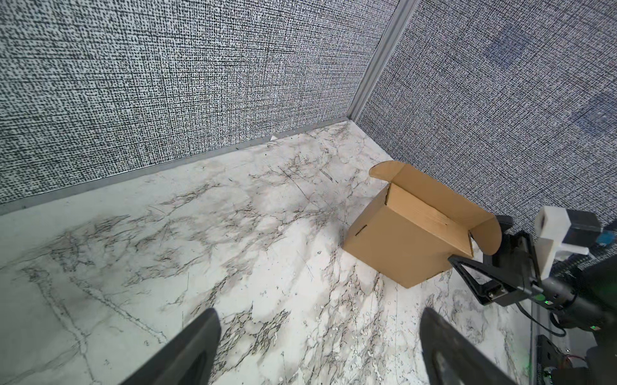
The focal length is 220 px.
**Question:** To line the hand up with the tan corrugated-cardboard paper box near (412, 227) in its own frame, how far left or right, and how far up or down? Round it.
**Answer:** right by 14 cm; down by 9 cm

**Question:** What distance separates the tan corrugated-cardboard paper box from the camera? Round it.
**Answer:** 32 cm

